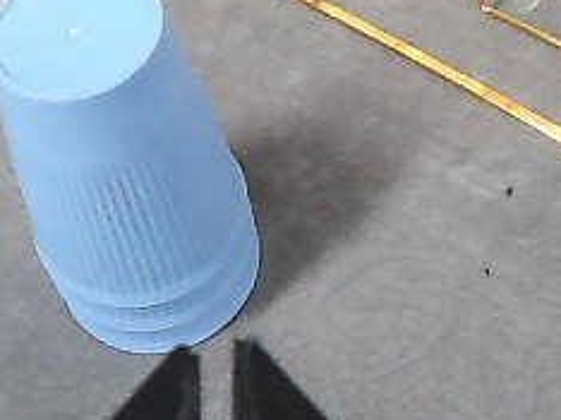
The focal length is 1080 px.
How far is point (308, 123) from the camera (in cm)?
47.3
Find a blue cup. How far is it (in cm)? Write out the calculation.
Position in the image: (125, 166)
Opposite edges: (20, 184), (219, 128)
Apparent size = √((219 - 20)² + (184 - 128)²) = 207 px
Actual size ≈ 6.9 cm
Distance = focal length · actual size / apparent size = 1080 · 6.9 / 207 = 36.0 cm
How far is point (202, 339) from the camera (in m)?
0.419
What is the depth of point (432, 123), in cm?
46.3
